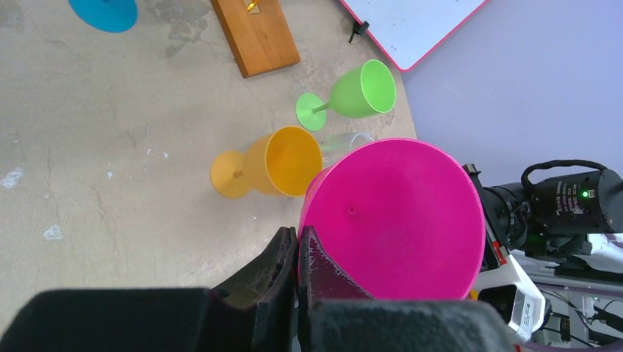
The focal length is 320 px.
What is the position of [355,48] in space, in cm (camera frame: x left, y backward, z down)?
(-9.0, -71.0, -29.4)

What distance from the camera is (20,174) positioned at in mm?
334

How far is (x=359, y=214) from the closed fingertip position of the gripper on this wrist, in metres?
0.063

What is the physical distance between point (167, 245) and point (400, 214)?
0.351m

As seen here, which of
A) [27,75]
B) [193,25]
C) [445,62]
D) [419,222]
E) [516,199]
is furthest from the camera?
[445,62]

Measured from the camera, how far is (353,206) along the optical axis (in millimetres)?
200

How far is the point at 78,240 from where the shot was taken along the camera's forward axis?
0.362 meters

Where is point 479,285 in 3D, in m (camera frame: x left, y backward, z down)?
(-0.152, -0.291, 0.099)

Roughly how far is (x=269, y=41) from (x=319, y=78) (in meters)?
0.134

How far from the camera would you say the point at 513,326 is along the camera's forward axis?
0.254 m

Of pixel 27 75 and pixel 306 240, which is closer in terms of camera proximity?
pixel 306 240

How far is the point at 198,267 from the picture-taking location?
448 millimetres

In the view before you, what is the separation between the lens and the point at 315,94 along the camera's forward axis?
619 millimetres

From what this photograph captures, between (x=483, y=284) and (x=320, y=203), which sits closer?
(x=320, y=203)

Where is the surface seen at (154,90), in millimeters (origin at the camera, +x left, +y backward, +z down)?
(221, -429, -121)

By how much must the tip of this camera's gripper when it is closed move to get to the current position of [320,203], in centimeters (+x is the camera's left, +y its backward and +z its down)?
(-1.0, -4.3, -1.0)

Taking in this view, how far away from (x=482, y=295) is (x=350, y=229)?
0.582ft

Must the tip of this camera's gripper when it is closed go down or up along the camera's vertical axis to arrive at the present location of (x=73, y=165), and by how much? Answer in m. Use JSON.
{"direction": "up", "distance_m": 0.041}

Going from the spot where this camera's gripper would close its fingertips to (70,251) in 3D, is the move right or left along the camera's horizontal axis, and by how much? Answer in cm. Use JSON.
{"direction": "left", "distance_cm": 27.3}

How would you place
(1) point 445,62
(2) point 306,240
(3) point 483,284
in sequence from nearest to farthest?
(2) point 306,240
(3) point 483,284
(1) point 445,62

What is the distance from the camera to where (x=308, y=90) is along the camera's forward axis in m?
0.607

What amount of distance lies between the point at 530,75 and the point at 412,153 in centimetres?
68.7

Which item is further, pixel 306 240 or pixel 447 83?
pixel 447 83

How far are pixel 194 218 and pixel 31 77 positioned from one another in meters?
0.244

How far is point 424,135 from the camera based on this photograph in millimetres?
882

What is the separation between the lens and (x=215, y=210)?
0.471 m

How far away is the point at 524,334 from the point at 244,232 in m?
0.375
